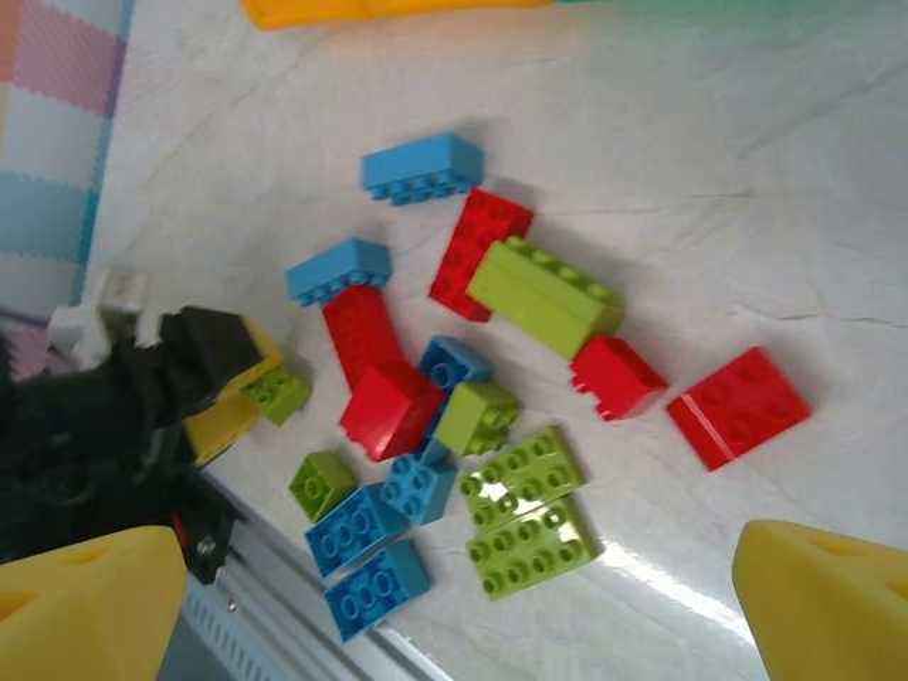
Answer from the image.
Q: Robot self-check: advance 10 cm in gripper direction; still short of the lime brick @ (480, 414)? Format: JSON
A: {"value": true}
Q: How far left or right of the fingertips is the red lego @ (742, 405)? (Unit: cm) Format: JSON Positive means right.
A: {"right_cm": 11.1}
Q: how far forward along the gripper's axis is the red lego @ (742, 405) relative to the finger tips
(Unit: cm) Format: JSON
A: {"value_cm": 11.2}
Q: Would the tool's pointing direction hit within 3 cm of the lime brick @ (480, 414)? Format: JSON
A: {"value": false}
